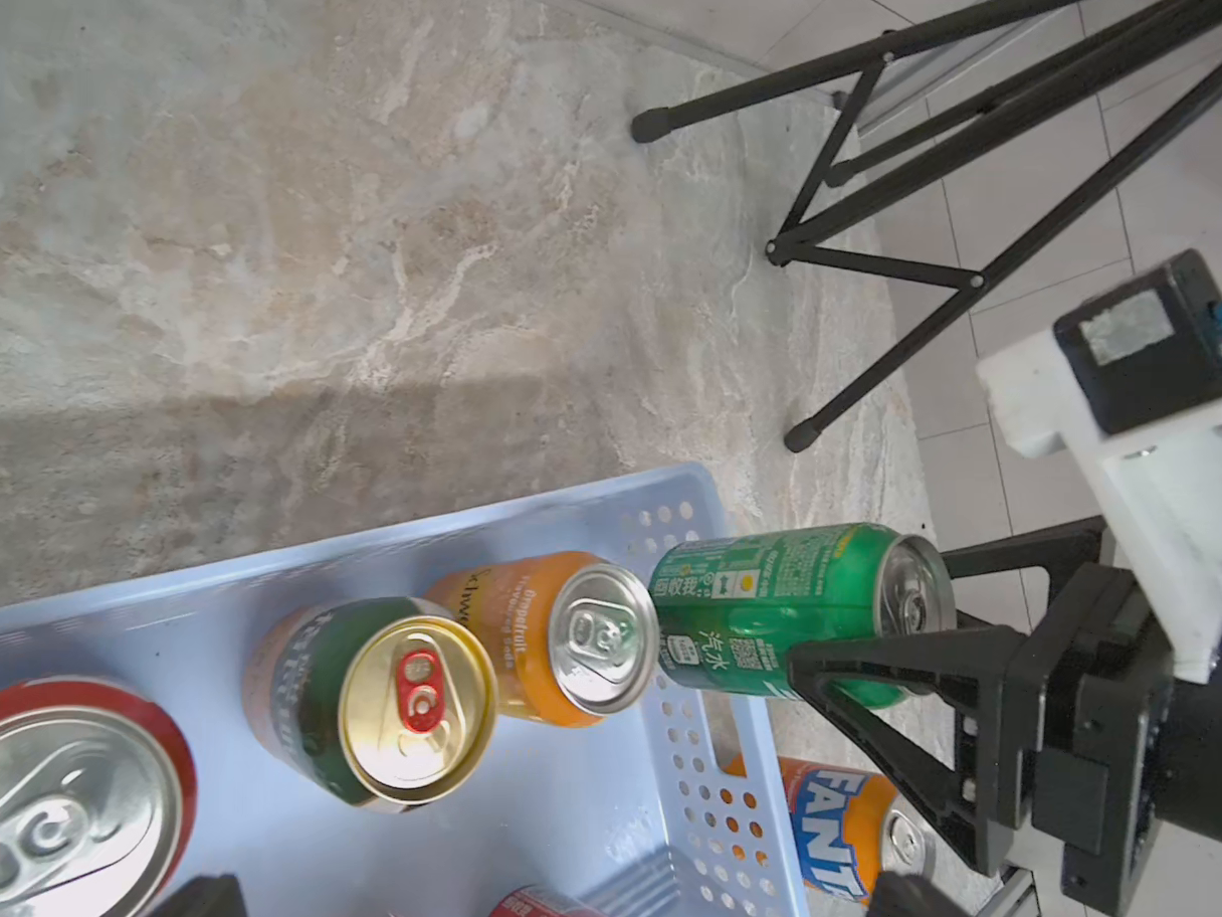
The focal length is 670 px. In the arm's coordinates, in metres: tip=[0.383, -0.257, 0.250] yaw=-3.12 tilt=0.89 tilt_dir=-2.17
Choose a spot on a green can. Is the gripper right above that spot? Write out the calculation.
Green can: pixel (752, 595)
Where the gripper would land: (232, 749)
Gap right in the image: about 0.153 m
Gap up in the image: about 0.055 m
Image right, in the arm's axes = (cos(yaw), sin(yaw)) = (cos(-3.12), sin(-3.12)) = (-1.000, -0.022)
Image up, in the arm's axes = (-sin(yaw), cos(yaw)) = (0.022, -1.000)
Move = gap right * image right + gap up * image up = 0.153 * (-1.000, -0.022) + 0.055 * (0.022, -1.000) = (-0.152, -0.058) m
New position = tip + move = (0.383, -0.257) + (-0.152, -0.058) = (0.231, -0.315) m
Distance to move = sqrt((-0.152)^2 + (-0.058)^2) = 0.163 m
Lined up (within 0.02 m)? 0.163 >= 0.02, so no
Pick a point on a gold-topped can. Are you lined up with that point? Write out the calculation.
Gold-topped can: pixel (370, 679)
Where the gripper would land: (232, 749)
Gap right in the image: about 0.015 m
Gap up in the image: about 0.027 m
Image right, in the arm's axes = (cos(yaw), sin(yaw)) = (cos(-3.12), sin(-3.12)) = (-1.000, -0.022)
Image up, in the arm's axes = (-sin(yaw), cos(yaw)) = (0.022, -1.000)
Move = gap right * image right + gap up * image up = 0.015 * (-1.000, -0.022) + 0.027 * (0.022, -1.000) = (-0.014, -0.027) m
New position = tip + move = (0.383, -0.257) + (-0.014, -0.027) = (0.369, -0.284) m
Distance to move = sqrt((-0.014)^2 + (-0.027)^2) = 0.030 m
Lined up (within 0.02 m)? 0.030 >= 0.02, so no
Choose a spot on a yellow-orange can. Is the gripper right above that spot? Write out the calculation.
Yellow-orange can: pixel (558, 612)
Where the gripper would land: (232, 749)
Gap right in the image: about 0.081 m
Gap up in the image: about 0.047 m
Image right, in the arm's axes = (cos(yaw), sin(yaw)) = (cos(-3.12), sin(-3.12)) = (-1.000, -0.022)
Image up, in the arm's axes = (-sin(yaw), cos(yaw)) = (0.022, -1.000)
Move = gap right * image right + gap up * image up = 0.081 * (-1.000, -0.022) + 0.047 * (0.022, -1.000) = (-0.080, -0.049) m
New position = tip + move = (0.383, -0.257) + (-0.080, -0.049) = (0.303, -0.306) m
Distance to move = sqrt((-0.080)^2 + (-0.049)^2) = 0.094 m
Lined up (within 0.02 m)? 0.094 >= 0.02, so no
